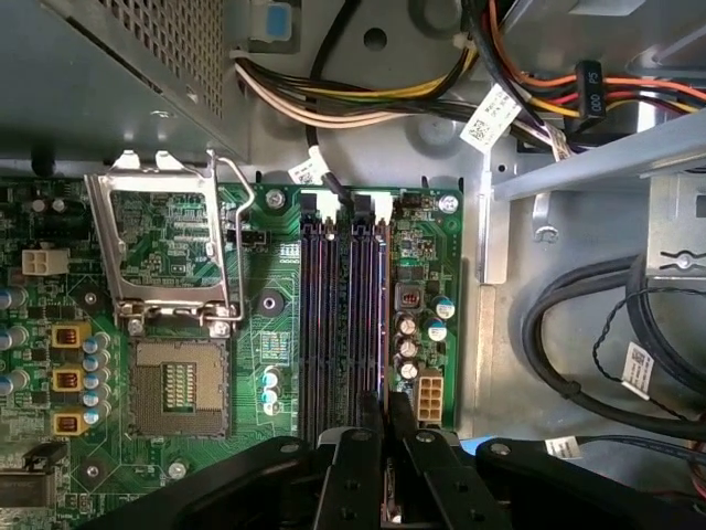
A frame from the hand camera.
> what depth is the ram at (384, 319) at
[millimeters]
174
> which is nearer, the metal drive cage at (597, 165) or the CPU socket at (175, 380)
metal drive cage
> Is the CPU socket at (175, 380)'s width under 99 mm?
Yes
> Q: distance between the ram at (384, 319) and the CPU socket at (175, 380) in millimeters?
92
